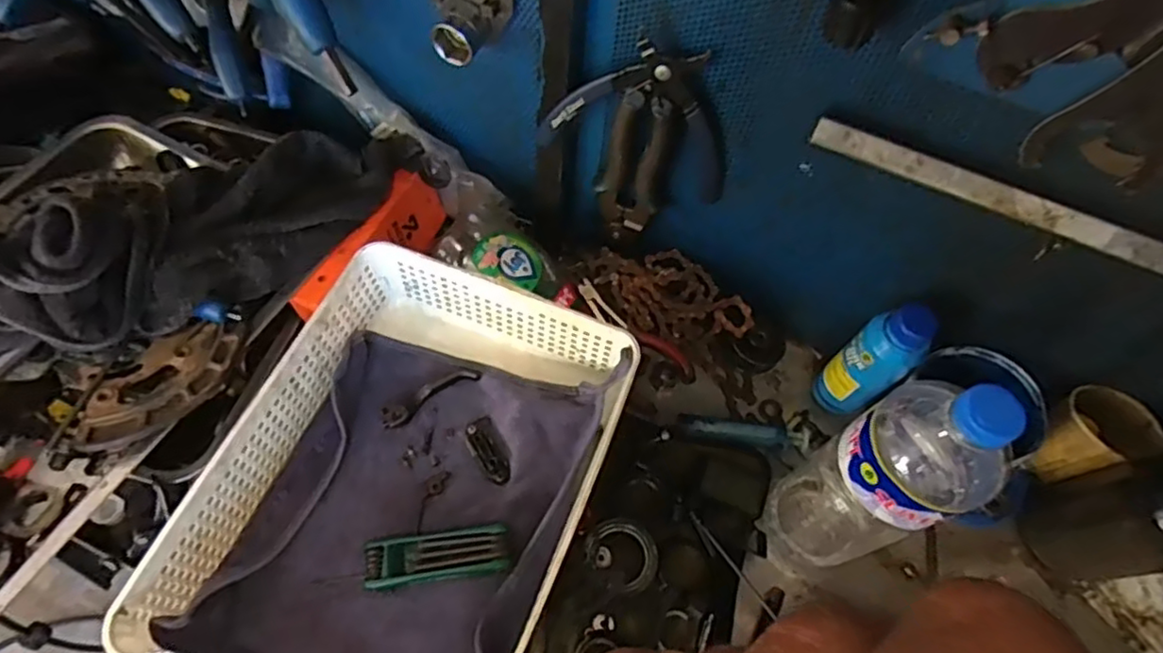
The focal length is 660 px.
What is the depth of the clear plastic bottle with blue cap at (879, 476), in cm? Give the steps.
Edges: (762, 519), (1025, 410)
True span across the line of sight ≈ 19.3 cm
Span in the image = sqrt((1025 - 762)^2 + (519 - 410)^2) = 285 px
Distance = focal length * true span / span in the image = 660 * 19.3 / 285 = 44.7 cm
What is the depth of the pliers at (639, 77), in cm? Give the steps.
Edges: (537, 126), (722, 188)
True span across the line of sight ≈ 14.6 cm
Span in the image = sqrt((722 - 537)^2 + (188 - 126)^2) = 195 px
Distance = focal length * true span / span in the image = 660 * 14.6 / 195 = 49.4 cm
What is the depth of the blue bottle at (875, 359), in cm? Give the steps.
Edges: (822, 408), (931, 310)
True span across the line of sight ≈ 12.4 cm
Span in the image = sqrt((931 - 822)^2 + (408 - 310)^2) = 147 px
Distance = focal length * true span / span in the image = 660 * 12.4 / 147 = 55.7 cm
